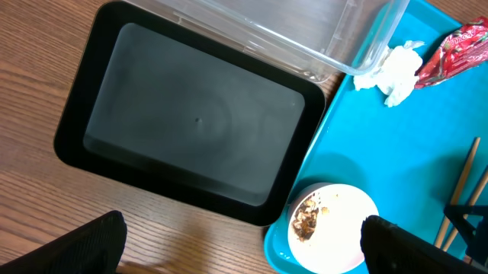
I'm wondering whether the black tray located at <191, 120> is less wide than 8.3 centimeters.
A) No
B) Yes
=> A
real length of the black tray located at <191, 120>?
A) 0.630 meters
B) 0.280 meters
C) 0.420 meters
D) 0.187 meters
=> B
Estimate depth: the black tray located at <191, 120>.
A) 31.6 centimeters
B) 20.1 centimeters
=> A
